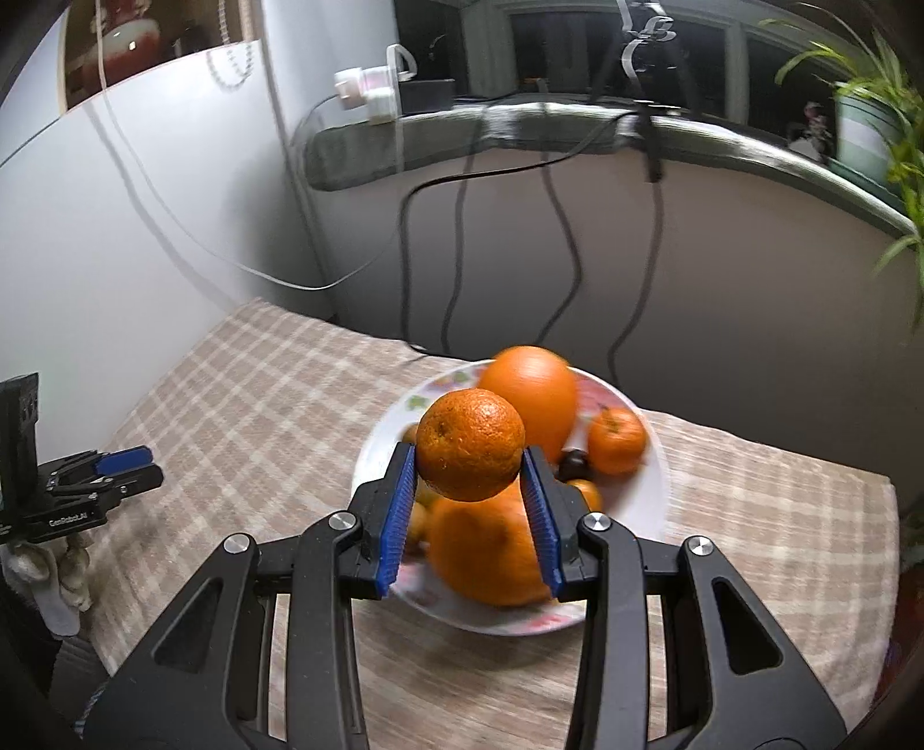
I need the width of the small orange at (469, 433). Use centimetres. That'd be about 3.6 cm.
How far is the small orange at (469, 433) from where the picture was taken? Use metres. It's roughly 0.106 m from the lens.
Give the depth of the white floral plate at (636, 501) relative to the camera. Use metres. Around 0.169 m.
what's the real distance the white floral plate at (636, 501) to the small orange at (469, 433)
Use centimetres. About 12.4 cm.
